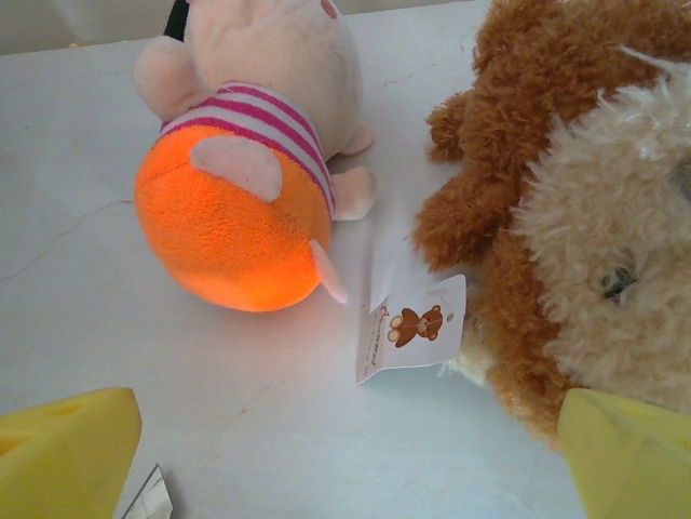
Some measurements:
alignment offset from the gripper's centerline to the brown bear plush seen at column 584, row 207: 5.4 cm right, then 4.0 cm up
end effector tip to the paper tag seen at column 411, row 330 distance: 5.8 cm
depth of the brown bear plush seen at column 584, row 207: 9.6 cm
